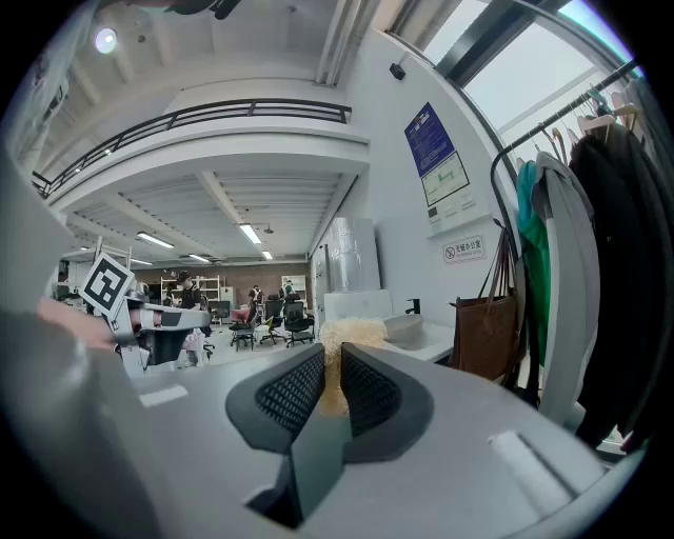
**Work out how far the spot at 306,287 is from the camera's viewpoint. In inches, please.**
The depth is 184.7 inches.

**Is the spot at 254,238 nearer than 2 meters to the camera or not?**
No.

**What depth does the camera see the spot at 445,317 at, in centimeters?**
Around 80.2 centimeters.

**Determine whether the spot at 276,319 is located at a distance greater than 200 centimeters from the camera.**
Yes.

